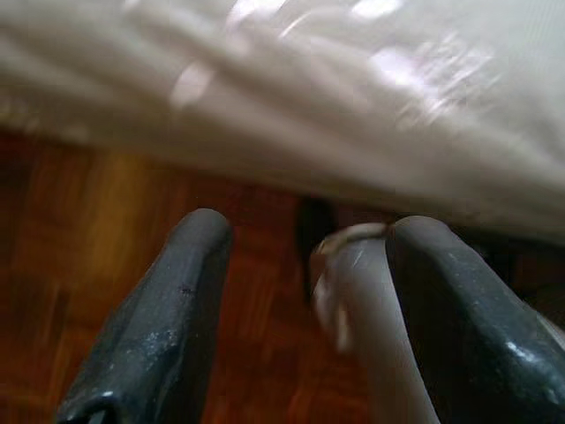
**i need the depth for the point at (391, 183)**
About 26.1 cm.

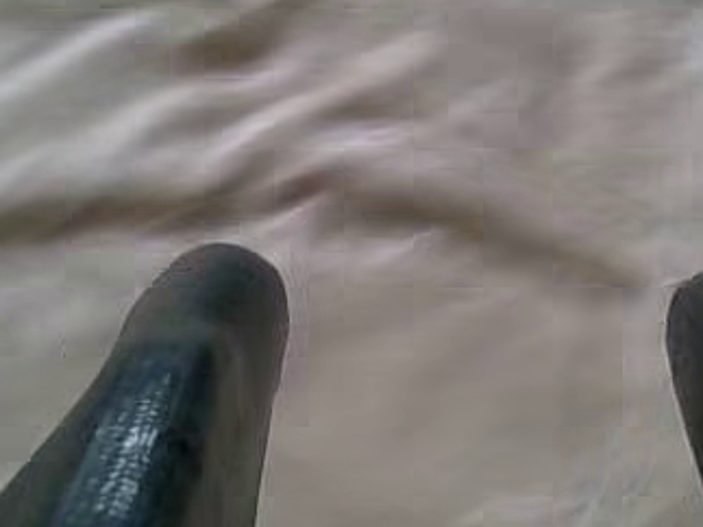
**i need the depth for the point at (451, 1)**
About 41.8 cm.

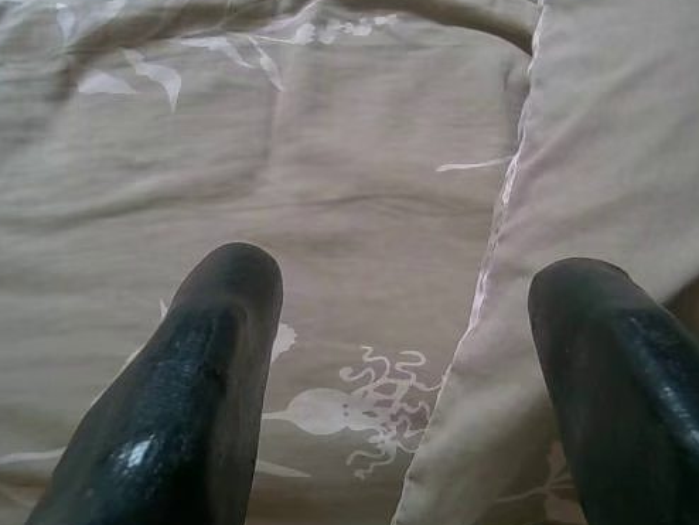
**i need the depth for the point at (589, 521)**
About 8.3 cm.

